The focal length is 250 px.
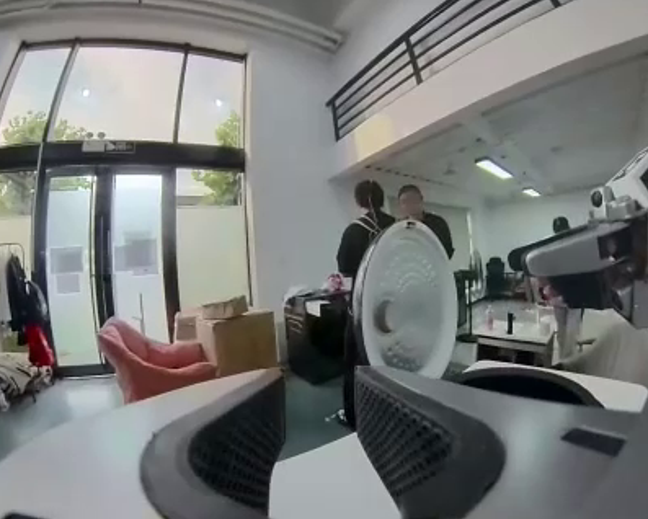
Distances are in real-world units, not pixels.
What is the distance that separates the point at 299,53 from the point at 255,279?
3744 millimetres

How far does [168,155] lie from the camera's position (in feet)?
8.423

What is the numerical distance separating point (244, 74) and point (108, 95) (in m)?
1.965

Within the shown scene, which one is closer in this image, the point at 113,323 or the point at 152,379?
the point at 152,379

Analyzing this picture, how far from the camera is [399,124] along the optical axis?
2.335 meters

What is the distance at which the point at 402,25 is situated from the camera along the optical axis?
2280 mm

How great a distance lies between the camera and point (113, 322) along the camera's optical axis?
138.3 cm

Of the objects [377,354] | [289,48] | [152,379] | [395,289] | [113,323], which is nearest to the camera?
[377,354]

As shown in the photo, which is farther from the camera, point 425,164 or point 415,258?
point 425,164

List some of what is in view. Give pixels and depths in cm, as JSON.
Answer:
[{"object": "lid", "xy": [402, 302], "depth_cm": 34.9}]

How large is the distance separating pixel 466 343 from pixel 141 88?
19.321 feet

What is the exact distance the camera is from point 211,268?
9.466ft

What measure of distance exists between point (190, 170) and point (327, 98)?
2.439 meters

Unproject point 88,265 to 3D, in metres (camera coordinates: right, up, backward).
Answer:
(-2.601, -0.090, -2.100)

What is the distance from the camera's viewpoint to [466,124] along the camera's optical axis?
2240 millimetres

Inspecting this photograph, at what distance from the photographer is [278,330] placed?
2.909 metres

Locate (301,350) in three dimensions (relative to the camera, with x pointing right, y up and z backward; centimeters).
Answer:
(-22.7, -91.5, -240.1)

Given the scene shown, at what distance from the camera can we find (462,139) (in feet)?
9.282
